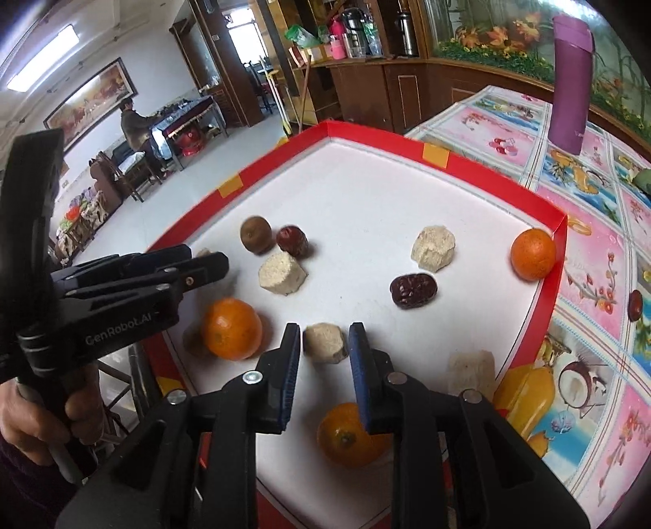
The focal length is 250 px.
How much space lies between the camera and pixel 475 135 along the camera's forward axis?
0.246 metres

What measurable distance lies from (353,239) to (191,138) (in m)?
3.905

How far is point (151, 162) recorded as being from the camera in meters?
2.582

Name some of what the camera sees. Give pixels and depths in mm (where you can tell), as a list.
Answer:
- red-rimmed tray (555, 260)
- kiwi (254, 234): 172 mm
- stray date (635, 305)
- purple flask (570, 82)

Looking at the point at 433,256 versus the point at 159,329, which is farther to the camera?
the point at 433,256

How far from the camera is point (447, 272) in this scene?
144 mm

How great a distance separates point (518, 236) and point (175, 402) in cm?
19.0

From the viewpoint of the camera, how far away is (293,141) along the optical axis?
24.2cm

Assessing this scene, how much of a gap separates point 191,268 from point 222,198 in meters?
0.108

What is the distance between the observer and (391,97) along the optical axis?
44.47 inches

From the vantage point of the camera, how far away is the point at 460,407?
0.061 m

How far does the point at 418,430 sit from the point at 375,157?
0.240m

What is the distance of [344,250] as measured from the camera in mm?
172

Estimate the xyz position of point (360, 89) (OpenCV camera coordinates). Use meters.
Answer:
(0.229, -1.069, 1.205)

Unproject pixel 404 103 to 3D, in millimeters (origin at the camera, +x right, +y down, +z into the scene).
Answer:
(462, -934, 1136)

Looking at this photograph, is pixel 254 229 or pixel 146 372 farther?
pixel 254 229

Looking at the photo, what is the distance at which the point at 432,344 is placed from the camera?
122 millimetres

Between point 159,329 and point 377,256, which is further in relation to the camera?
point 377,256
